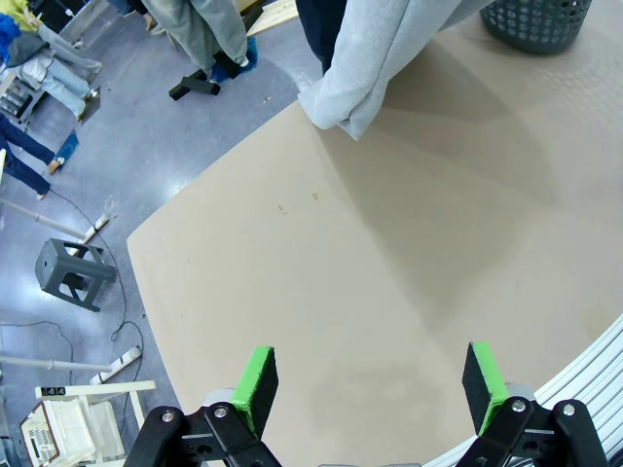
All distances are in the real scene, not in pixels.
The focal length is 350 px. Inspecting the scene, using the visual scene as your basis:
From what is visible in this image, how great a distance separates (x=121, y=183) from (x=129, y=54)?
1.501 m

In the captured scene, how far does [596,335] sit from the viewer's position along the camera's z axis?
327mm

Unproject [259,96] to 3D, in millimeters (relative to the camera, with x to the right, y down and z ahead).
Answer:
(-280, -777, 1818)

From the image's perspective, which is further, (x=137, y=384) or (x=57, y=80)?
(x=57, y=80)

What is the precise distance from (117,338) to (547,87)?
2.105 meters

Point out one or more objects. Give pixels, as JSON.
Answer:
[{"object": "small grey stool", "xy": [73, 272]}]

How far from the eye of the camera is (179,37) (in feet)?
5.756

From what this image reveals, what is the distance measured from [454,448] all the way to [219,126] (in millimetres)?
1868

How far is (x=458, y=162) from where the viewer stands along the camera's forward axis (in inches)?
18.04

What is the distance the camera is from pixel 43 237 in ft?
7.585

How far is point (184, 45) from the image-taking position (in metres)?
1.814

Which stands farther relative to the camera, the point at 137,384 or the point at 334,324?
the point at 137,384

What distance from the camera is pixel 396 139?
1.647 ft

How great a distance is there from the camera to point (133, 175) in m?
2.026

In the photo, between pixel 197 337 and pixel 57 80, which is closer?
pixel 197 337

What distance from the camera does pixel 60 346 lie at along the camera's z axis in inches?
74.66

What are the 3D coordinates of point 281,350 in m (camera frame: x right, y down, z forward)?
(-0.040, 0.159, 0.477)

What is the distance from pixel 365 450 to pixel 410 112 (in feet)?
1.613
